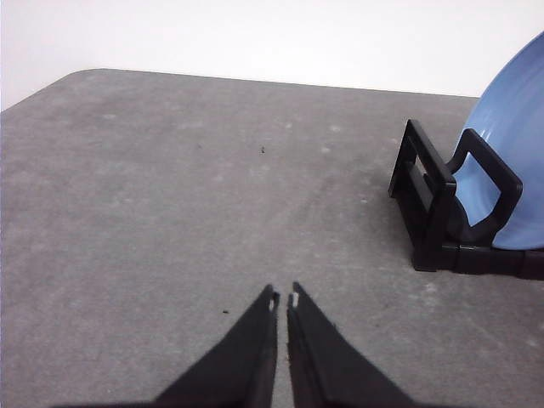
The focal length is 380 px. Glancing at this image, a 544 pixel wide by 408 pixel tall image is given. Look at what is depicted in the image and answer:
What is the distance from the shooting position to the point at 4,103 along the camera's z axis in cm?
72.5

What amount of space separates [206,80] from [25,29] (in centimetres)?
32.8

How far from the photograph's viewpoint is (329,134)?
1.717ft

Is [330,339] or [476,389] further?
[476,389]

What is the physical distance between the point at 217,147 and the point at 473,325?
328mm

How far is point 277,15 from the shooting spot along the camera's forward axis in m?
0.64

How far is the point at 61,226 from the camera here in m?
0.32

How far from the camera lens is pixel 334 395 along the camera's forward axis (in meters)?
0.07

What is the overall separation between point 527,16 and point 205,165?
0.58 meters

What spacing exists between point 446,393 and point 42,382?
0.23 metres

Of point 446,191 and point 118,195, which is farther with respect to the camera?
point 118,195

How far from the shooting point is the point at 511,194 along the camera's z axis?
278 millimetres

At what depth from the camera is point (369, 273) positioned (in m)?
0.30

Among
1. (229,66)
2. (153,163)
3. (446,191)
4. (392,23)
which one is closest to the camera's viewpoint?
(446,191)

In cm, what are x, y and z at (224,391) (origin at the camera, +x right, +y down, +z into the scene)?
(-1.1, 3.4, 7.1)

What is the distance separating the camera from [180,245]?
31.2 cm

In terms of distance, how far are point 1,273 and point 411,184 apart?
33.1 cm

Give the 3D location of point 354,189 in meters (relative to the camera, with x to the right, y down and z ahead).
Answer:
(0.075, -0.014, 0.404)

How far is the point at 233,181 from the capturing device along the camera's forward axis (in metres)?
0.40

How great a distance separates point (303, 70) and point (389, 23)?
6.32 inches

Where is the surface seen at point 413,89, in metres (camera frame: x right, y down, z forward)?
(0.237, -0.207, 0.705)

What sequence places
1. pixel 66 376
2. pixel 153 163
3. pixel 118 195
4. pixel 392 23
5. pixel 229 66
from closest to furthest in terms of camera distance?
pixel 66 376 < pixel 118 195 < pixel 153 163 < pixel 392 23 < pixel 229 66

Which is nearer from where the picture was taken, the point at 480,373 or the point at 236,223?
the point at 480,373
